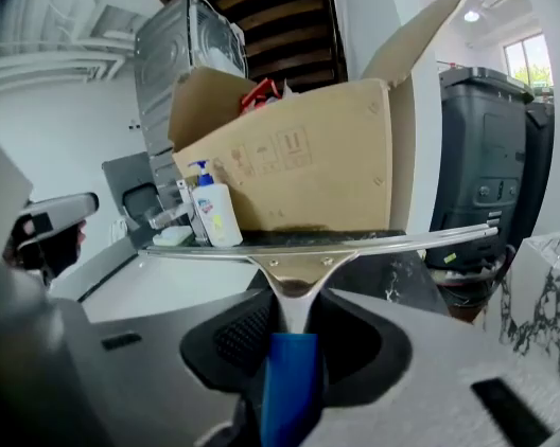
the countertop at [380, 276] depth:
8.3 inches
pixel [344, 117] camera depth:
7.9 inches
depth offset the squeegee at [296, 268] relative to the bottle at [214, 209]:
-8.6 inches
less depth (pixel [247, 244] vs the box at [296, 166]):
The box at [296, 166]
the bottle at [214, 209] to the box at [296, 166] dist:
7.5 inches
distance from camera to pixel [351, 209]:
11.9 inches
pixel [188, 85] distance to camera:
11.2 inches
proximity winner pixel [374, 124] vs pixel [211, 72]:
Pixel [374, 124]
